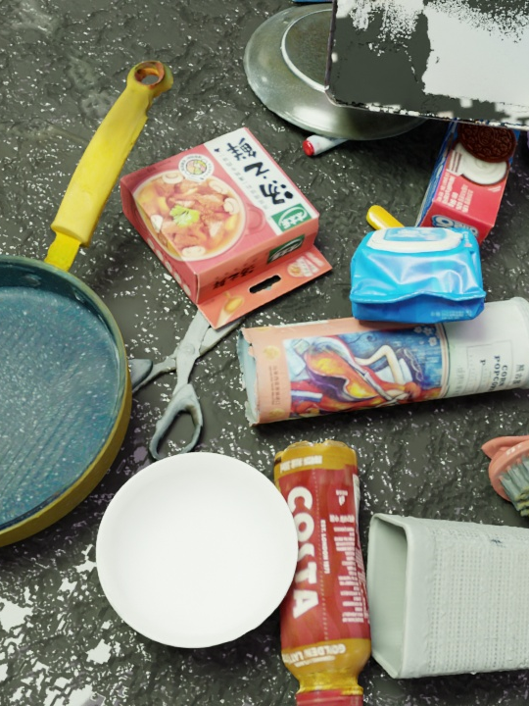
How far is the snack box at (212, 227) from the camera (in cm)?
68.4
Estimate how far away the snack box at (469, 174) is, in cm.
77.5
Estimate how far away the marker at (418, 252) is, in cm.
73.5
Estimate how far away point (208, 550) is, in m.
0.53
